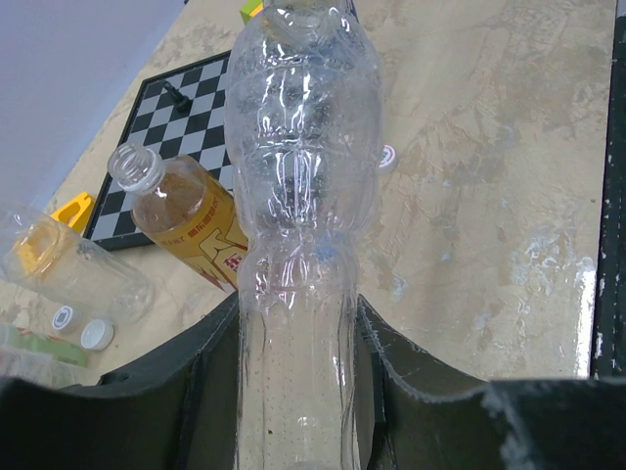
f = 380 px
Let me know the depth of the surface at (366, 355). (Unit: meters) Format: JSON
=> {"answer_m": 0.099}
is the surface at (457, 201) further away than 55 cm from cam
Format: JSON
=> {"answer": false}
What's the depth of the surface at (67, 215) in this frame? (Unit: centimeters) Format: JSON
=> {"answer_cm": 53.3}
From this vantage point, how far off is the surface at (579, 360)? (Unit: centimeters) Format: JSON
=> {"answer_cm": 25.7}
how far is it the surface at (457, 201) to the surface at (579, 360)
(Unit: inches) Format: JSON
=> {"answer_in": 6.1}
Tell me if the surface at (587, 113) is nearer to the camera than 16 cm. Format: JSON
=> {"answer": false}
